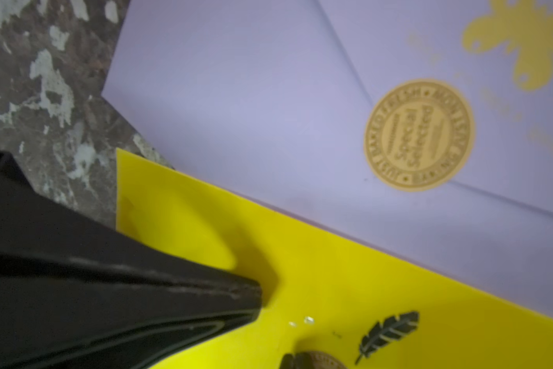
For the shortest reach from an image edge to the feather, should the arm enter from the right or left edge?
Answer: right
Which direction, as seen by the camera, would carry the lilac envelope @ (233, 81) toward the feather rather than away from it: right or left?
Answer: right
